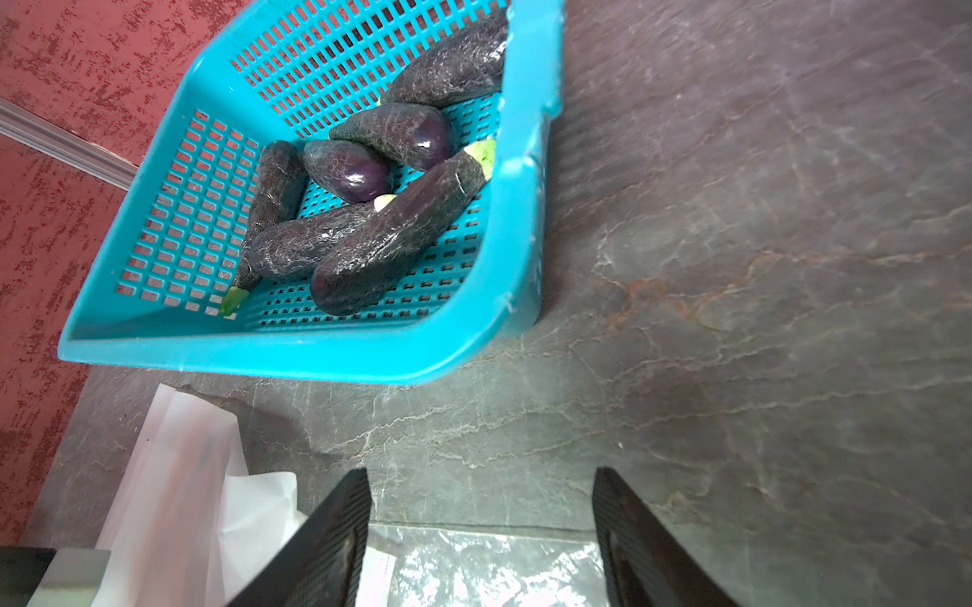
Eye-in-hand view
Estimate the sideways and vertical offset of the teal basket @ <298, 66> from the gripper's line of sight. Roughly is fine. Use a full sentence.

In its own frame, the gripper should go toward the teal basket @ <298, 66> by 16 centimeters to the left and 12 centimeters up.

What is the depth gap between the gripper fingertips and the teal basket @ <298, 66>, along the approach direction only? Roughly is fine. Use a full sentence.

The approach-axis offset between the TCP and the teal basket @ <298, 66> is 27 centimeters.

